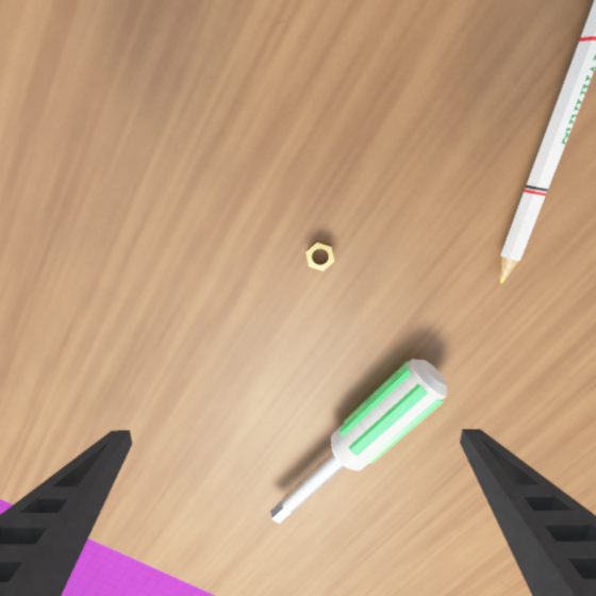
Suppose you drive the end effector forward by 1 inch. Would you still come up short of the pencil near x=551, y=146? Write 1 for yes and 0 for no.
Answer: 1
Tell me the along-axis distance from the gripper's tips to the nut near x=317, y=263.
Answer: Around 0.07 meters.
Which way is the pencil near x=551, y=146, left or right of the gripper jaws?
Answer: Right.
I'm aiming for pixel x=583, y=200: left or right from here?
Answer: Right.
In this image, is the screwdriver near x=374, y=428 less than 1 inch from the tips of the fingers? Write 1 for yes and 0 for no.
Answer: 0
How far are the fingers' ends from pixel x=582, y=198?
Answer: Around 0.13 meters.
